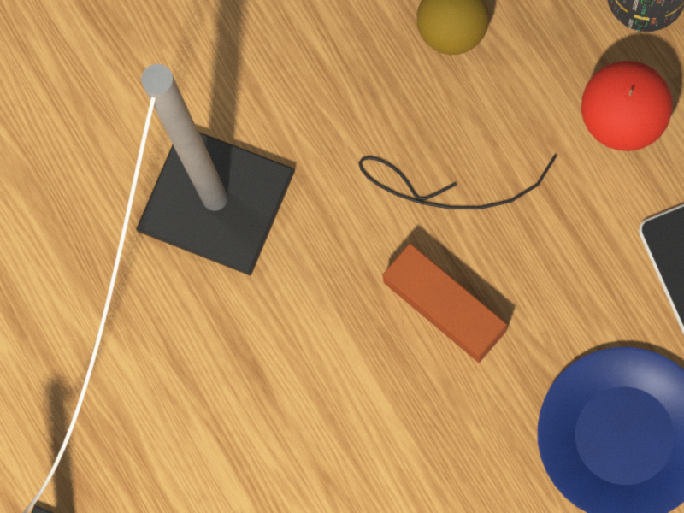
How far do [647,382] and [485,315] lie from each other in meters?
0.16

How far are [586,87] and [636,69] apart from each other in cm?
5.0

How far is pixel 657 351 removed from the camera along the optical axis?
1.93 meters

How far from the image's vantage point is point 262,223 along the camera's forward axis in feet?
6.44

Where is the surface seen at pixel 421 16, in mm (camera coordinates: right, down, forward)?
(72, -219, 1957)

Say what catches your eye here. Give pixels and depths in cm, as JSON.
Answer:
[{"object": "plate", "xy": [616, 432], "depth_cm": 191.7}, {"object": "ball", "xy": [452, 24], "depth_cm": 194.0}]

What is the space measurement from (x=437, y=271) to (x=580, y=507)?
245 millimetres

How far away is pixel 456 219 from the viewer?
1968 mm

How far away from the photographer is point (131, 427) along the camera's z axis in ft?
6.38

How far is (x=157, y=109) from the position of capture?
1.63 metres

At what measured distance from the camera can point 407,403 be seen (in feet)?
6.35

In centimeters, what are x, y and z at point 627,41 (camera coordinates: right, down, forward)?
(26.6, -20.0, 199.4)

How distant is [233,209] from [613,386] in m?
0.38

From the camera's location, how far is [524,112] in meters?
1.99

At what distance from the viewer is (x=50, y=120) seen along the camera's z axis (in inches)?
79.05
